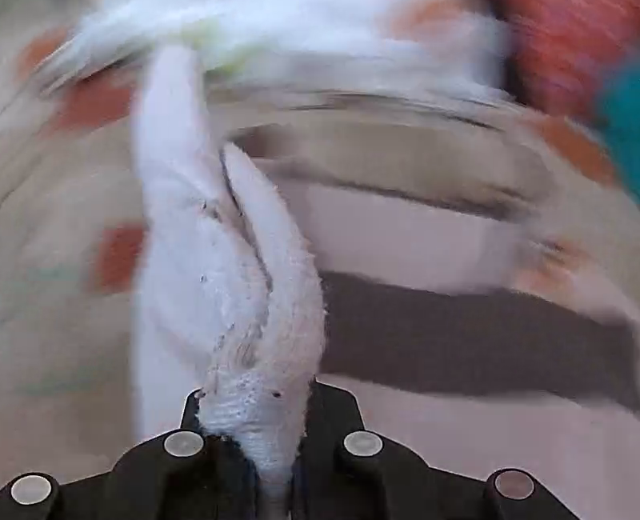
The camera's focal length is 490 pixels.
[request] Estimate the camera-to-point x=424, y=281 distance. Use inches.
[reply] 12.4
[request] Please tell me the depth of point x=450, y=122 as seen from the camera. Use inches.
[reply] 16.7
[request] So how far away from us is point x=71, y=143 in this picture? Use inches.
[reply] 14.5
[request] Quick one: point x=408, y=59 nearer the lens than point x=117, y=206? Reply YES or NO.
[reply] NO
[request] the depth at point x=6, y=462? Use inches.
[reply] 8.2
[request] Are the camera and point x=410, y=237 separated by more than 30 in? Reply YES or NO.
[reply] NO
